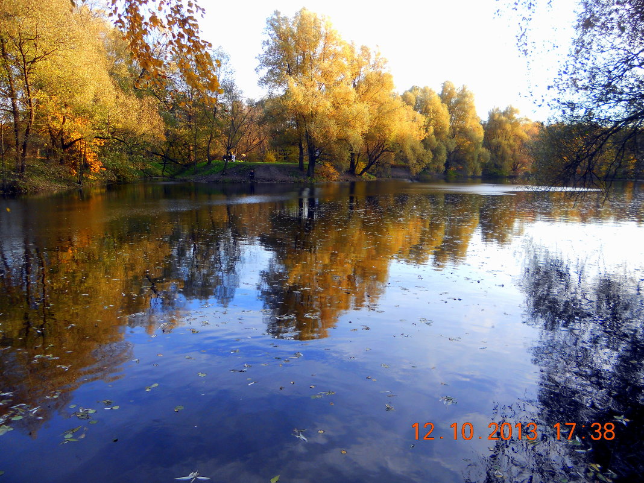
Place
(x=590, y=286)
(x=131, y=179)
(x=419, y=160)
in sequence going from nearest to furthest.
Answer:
1. (x=590, y=286)
2. (x=131, y=179)
3. (x=419, y=160)

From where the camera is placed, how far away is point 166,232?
683 inches

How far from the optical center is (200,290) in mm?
9969

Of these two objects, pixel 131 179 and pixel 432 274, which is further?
pixel 131 179

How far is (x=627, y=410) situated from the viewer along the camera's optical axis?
17.9 ft

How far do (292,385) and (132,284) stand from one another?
6.04m

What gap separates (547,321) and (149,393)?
24.0ft

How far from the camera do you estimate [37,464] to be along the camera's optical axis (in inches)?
171

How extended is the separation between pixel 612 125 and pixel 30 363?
57.5 ft

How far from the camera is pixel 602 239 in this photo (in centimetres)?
1702

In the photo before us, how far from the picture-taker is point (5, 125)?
101ft

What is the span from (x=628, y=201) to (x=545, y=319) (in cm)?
3266

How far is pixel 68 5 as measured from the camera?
31.1 meters

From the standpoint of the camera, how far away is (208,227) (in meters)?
19.2

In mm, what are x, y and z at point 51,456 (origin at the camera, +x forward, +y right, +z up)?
(4438, -2853, -2271)

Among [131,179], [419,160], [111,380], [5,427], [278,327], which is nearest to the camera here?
[5,427]

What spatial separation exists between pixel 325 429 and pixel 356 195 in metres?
33.4

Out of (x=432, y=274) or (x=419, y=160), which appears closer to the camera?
(x=432, y=274)

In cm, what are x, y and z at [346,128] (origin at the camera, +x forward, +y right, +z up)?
(4909, 285, 1316)

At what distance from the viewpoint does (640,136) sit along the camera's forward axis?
1506 cm

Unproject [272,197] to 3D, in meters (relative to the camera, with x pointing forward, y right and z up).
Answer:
(34.59, -4.09, 3.62)

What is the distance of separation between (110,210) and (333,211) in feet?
41.5
